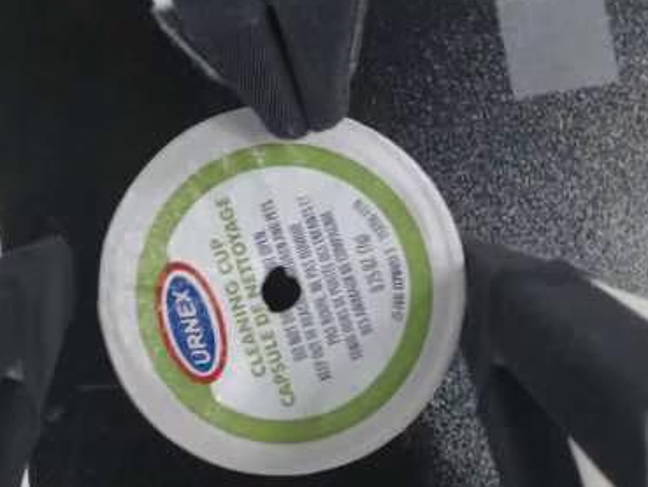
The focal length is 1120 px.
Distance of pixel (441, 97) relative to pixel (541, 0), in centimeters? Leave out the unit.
2.5
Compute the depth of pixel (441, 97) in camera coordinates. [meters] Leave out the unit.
0.200
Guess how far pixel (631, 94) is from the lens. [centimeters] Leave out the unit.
20.0
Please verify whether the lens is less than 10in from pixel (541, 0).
Yes.
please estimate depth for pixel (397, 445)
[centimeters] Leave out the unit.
19.4
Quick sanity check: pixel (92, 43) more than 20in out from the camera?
No.
